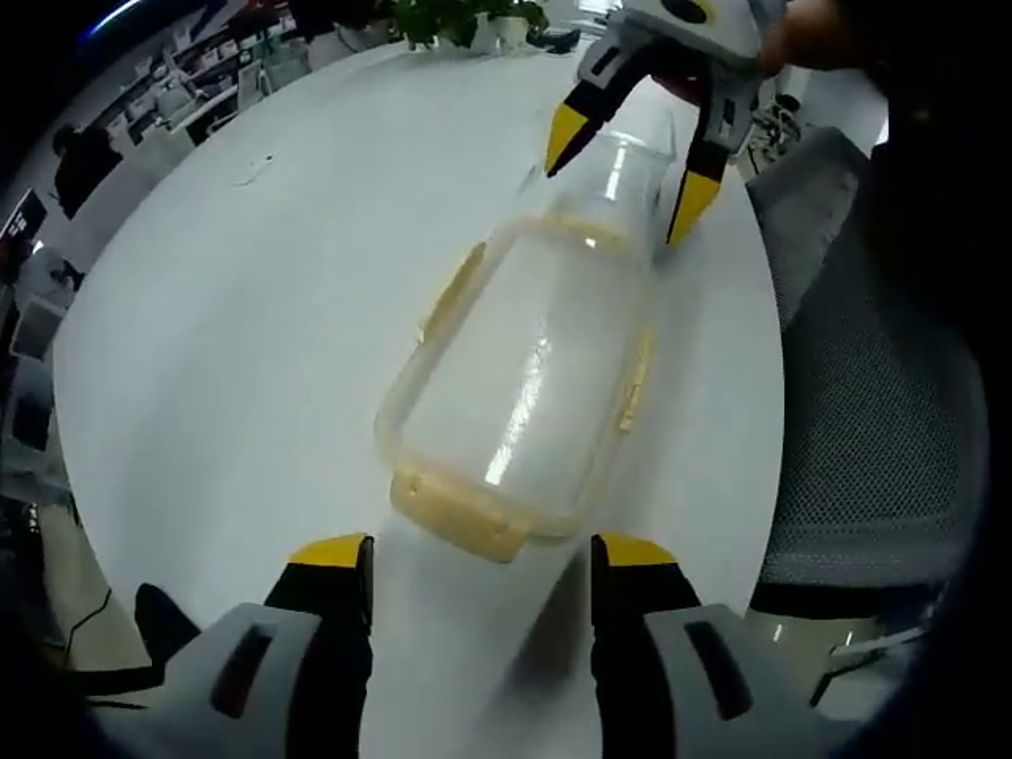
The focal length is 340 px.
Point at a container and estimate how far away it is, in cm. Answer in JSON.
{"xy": [503, 418], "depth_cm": 16.1}
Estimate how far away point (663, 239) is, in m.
0.215
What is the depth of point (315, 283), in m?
0.197
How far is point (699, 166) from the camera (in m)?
0.130
